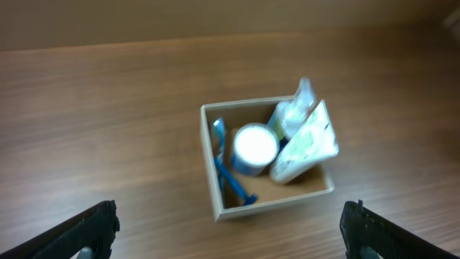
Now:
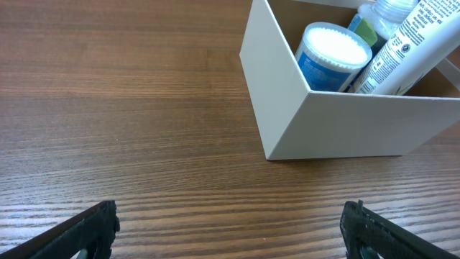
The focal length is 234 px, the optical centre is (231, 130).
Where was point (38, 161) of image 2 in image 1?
hidden
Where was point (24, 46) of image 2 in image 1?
[57, 153]
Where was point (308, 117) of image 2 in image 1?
[227, 214]
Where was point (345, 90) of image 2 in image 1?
[268, 166]
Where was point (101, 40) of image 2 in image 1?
[104, 137]
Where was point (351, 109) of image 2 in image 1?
[249, 209]
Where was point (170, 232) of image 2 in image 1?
out of view
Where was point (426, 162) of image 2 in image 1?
[322, 206]
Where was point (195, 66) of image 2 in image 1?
[170, 150]
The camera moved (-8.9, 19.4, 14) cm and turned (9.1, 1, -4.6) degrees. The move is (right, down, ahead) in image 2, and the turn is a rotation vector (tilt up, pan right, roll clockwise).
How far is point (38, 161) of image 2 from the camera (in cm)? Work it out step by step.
In image 1: hidden, so can't triangulate
Depth by eye ≈ 20.7 cm
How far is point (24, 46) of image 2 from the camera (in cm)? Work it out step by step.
In image 1: (57, 153)
Lens distortion: small
With the camera's turn undone = (57, 153) rotated by (-9.1, -1, 4.6) degrees = (43, 177)
Disparity in y = 177 - 46 = 131 px
Pixels from centre = 177 - 130 = 47 px
Depth = (focal length · move down - pixels from centre · move ahead) / disparity = (234 · 19.4 - 47 · 14) / 131 = (4539.6 - 658) / 131 = 3881.6 / 131 = 29.6 cm
